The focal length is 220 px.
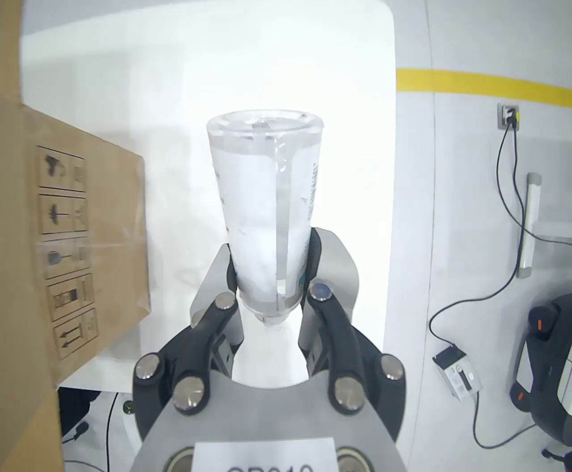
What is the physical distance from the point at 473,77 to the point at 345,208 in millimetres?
1123

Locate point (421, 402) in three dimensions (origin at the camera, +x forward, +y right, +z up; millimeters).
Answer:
(932, 639, -751)

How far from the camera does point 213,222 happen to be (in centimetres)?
31.5

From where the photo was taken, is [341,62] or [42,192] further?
[341,62]

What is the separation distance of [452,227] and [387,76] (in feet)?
2.780

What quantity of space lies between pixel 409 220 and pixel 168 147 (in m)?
0.906

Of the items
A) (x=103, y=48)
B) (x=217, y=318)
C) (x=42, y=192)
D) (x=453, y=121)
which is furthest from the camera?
(x=453, y=121)

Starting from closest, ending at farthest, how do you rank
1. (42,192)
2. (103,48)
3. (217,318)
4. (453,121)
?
(217,318), (42,192), (103,48), (453,121)

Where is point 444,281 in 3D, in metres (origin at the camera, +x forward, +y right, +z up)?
(0.892, 0.698, -0.194)

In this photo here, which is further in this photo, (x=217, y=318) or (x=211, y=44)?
(x=211, y=44)

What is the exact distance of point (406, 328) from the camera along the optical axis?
2.978 feet

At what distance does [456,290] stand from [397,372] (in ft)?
3.645

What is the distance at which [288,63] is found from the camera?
0.287m

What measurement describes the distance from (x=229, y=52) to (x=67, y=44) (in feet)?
0.824

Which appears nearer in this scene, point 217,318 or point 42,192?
point 217,318

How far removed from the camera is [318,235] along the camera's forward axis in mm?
107

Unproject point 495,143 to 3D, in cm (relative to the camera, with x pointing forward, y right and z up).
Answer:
(86.0, 94.0, 40.4)

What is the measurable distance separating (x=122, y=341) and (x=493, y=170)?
4.479 ft

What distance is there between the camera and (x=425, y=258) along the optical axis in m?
0.888

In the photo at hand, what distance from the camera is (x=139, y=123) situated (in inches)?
11.71

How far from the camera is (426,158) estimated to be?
86.3cm

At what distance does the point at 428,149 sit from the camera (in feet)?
2.823

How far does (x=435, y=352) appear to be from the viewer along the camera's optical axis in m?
0.909
